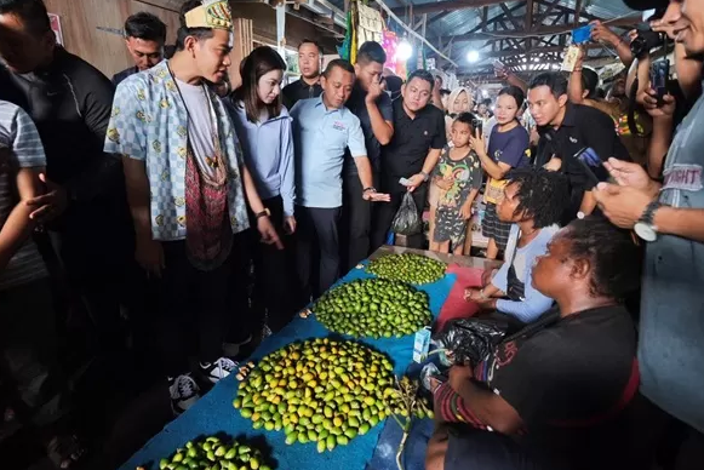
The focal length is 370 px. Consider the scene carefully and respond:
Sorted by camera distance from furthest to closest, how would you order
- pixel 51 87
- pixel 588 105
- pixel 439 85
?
pixel 439 85 > pixel 588 105 > pixel 51 87

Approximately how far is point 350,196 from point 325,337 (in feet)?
6.55

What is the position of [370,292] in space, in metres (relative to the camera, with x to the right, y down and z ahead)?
(0.12, 0.41, 2.65)

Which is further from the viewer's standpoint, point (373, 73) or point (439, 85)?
point (439, 85)

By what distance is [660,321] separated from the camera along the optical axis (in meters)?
1.33

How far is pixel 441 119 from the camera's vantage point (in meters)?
4.33

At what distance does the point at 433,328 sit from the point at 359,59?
2.78 metres

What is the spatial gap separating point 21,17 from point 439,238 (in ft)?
13.8

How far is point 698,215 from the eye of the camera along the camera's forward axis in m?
1.14

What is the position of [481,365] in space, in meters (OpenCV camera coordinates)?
(0.65, 0.66, 1.92)

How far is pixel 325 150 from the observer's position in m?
3.41

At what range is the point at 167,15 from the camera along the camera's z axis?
459 centimetres

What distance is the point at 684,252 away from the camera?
4.11ft

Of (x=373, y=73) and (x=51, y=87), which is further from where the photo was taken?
(x=373, y=73)

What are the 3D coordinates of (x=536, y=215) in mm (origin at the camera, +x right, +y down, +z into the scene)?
(1151, -129, 2376)

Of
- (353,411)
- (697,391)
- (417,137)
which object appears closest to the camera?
(697,391)

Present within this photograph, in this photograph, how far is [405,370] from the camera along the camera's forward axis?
205 cm

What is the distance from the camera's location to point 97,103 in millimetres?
2180

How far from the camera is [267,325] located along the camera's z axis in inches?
144

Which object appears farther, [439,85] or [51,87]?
[439,85]

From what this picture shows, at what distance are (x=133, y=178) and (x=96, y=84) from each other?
0.74m

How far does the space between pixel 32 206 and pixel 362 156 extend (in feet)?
8.42

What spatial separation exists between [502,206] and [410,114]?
2.08 m
